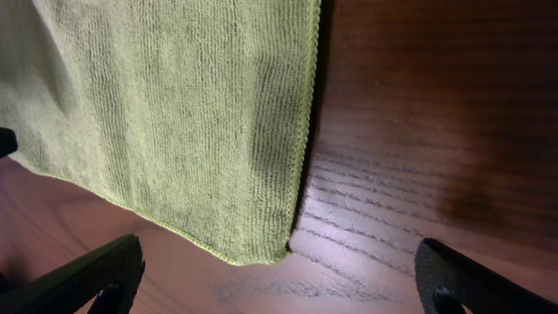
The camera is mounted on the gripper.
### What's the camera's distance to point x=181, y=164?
around 6.4 in

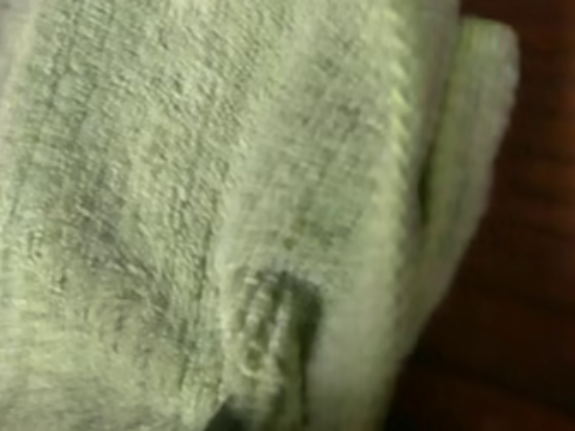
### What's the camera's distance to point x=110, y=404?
around 4.1 in

